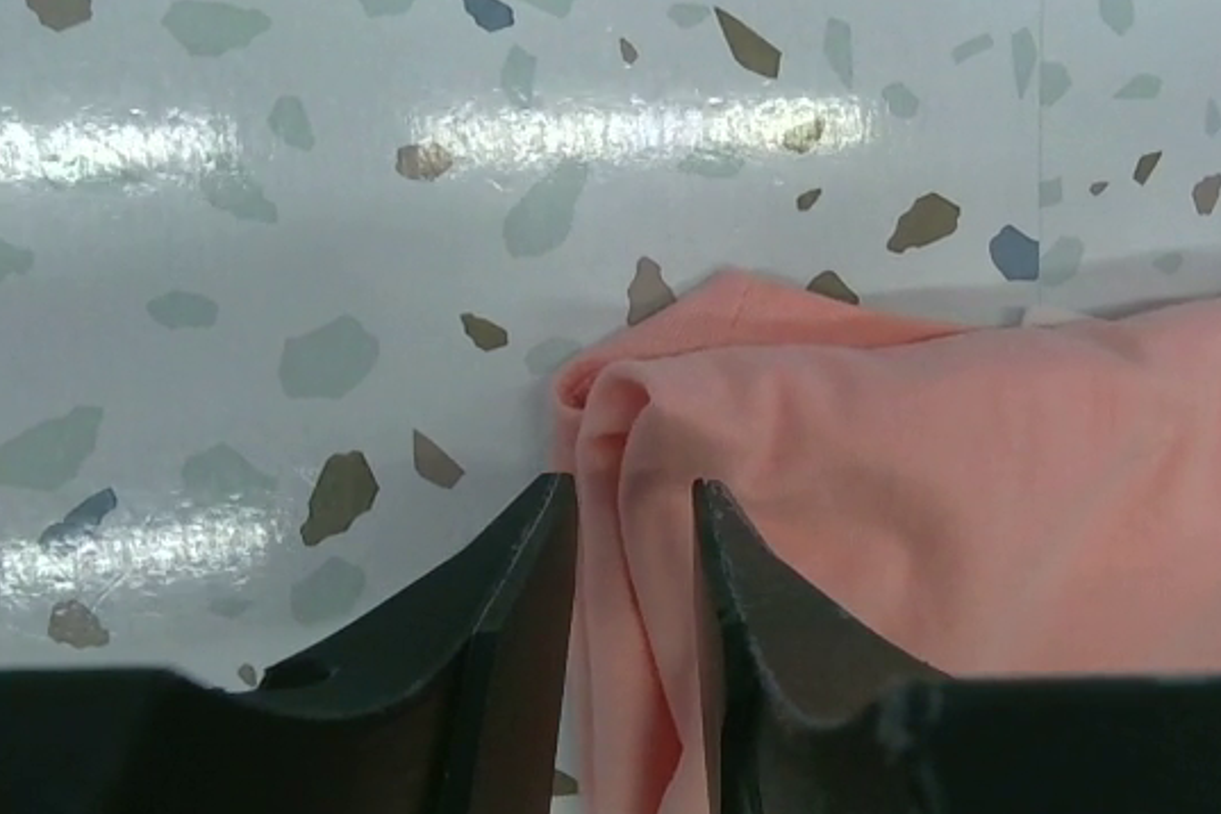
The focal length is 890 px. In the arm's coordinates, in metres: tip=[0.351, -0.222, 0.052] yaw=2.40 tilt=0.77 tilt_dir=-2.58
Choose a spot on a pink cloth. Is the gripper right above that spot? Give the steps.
Pink cloth: pixel (1144, 492)
Spot straight below the gripper: (611, 470)
Gap right in the image ≈ 0.111 m
Gap up in the image ≈ -0.009 m
Image right, in the arm's axes = (cos(yaw), sin(yaw)) = (cos(2.40), sin(2.40)) = (-0.737, 0.675)
Image up, in the arm's axes = (-sin(yaw), cos(yaw)) = (-0.675, -0.737)
Move = gap right × image right + gap up × image up = 0.111 × (-0.737, 0.675) + (-0.009) × (-0.675, -0.737) = (-0.076, 0.082) m
New position = tip + move = (0.351, -0.222) + (-0.076, 0.082) = (0.275, -0.140) m
Distance to move = √((-0.076)² + 0.082²) = 0.112 m
Lined up (within 0.02 m)? 0.112 ≥ 0.02, so no
